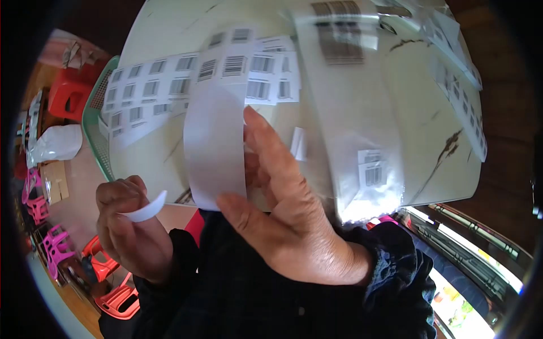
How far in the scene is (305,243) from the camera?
105 millimetres

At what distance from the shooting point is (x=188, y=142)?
5.85 inches

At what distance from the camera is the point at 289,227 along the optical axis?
0.11 meters

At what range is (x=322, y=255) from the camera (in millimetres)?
116

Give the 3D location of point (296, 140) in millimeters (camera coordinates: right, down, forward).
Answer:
(18, -34, 181)

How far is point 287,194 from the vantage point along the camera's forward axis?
0.369 ft

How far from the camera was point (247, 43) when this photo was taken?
0.469ft

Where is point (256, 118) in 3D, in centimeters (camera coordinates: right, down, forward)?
(-1.7, -4.1, 12.5)

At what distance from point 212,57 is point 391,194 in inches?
10.52

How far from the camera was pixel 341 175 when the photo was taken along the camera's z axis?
0.570ft

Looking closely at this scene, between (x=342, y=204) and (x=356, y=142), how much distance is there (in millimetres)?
69

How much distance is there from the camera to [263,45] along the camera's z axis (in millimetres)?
157

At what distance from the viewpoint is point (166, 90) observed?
154 millimetres

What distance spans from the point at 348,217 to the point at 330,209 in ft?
0.08

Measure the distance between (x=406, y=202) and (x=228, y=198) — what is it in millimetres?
239

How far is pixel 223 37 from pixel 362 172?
0.714ft

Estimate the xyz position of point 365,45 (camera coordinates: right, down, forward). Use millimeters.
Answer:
(104, -154, 148)
